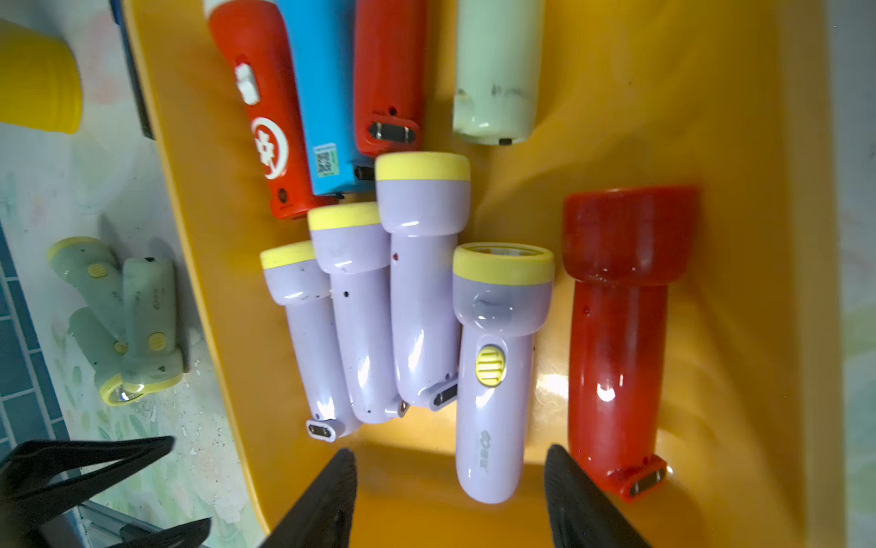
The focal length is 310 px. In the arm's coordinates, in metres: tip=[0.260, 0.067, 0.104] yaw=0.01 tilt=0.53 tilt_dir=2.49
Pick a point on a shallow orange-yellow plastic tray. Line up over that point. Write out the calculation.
Shallow orange-yellow plastic tray: pixel (655, 94)
Where the gripper would land: (491, 386)
Gap right in the picture ~ 0.058 m
Gap up in the picture ~ 0.119 m
Picture right, in the arm's axes = (cos(yaw), sin(yaw)) = (cos(0.01), sin(0.01)) = (1.000, 0.010)
Picture up, in the arm's axes = (-sin(yaw), cos(yaw)) = (-0.010, 1.000)
Move = gap right * picture right + gap up * picture up = 0.058 * (1.000, 0.010) + 0.119 * (-0.010, 1.000) = (0.057, 0.120) m
Goal = tip + move = (0.260, 0.067) + (0.057, 0.120) = (0.317, 0.187) m
Length of the move = sqrt(0.057**2 + 0.120**2) = 0.133 m
Lined up before the move (within 0.02 m)? 0.133 >= 0.02, so no
